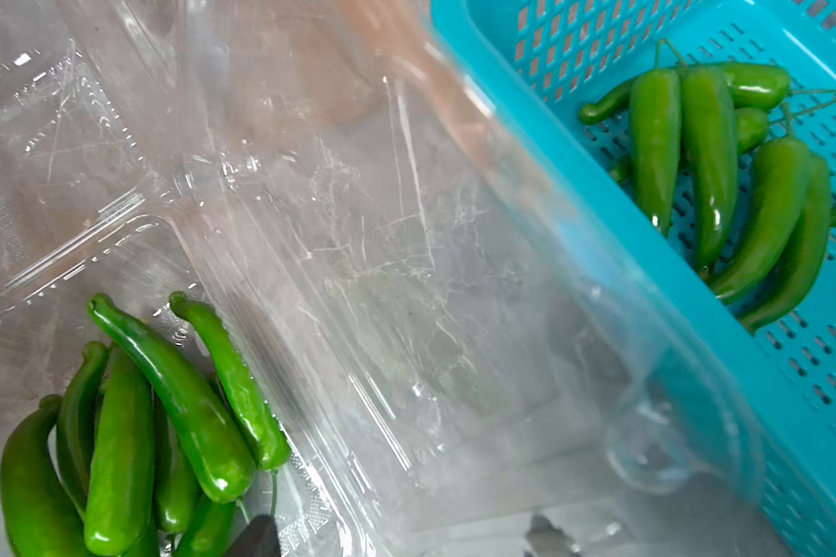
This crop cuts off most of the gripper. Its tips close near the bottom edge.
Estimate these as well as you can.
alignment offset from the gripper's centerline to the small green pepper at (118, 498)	left: 112 mm / down: 52 mm
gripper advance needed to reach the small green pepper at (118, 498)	52 mm
